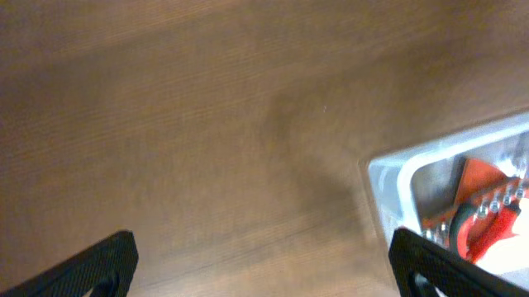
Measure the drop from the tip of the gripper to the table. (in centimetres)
19.5 cm
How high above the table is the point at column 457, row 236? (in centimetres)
3.7 cm
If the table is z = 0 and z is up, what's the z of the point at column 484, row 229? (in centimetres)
1.6 cm
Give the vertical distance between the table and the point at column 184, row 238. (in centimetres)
0.0 cm
